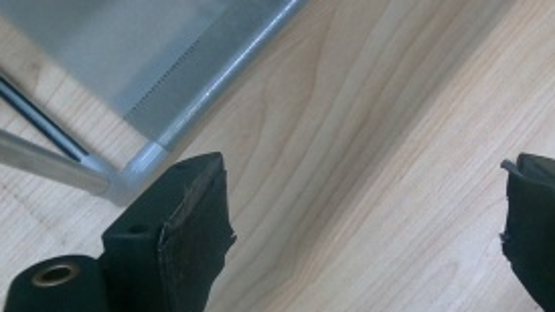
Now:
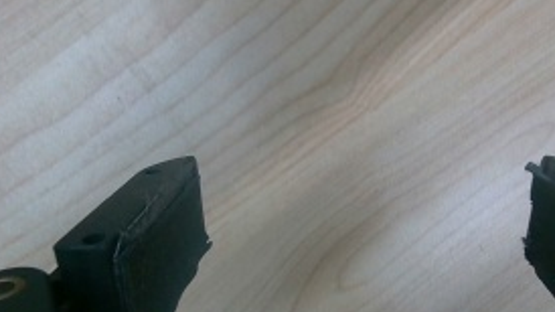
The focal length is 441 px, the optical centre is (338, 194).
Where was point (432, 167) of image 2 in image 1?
out of view
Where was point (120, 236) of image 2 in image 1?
on the gripper
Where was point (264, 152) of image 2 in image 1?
out of view
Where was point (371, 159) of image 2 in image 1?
out of view
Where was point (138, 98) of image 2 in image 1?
hidden
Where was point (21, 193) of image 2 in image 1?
out of view
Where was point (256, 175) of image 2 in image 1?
out of view
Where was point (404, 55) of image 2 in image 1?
[329, 234]
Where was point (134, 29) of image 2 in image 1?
hidden
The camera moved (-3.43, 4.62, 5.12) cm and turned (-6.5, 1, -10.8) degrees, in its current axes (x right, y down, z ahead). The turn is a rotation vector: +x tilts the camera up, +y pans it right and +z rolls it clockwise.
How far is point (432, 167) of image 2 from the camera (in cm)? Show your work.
Same point in image 1: out of view, so can't triangulate
Depth by eye ≈ 16.7 cm
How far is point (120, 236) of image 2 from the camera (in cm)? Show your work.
Same point in image 1: it moves with the camera, so can't triangulate
Depth by eye ≈ 7.2 cm
